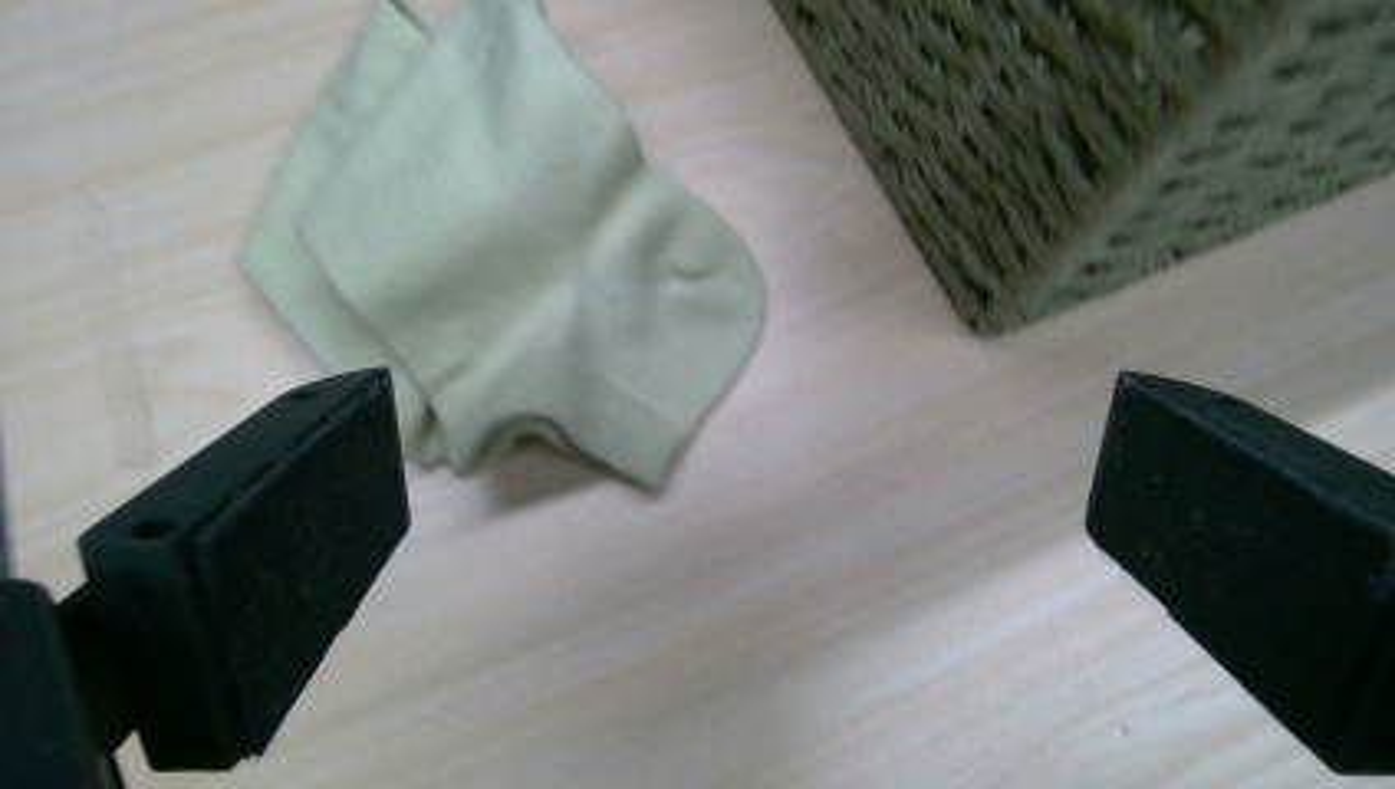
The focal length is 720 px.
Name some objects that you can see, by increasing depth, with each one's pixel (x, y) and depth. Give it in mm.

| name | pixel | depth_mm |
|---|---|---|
| green woven basket | [1041, 156] | 143 |
| light green cloth | [468, 212] | 161 |

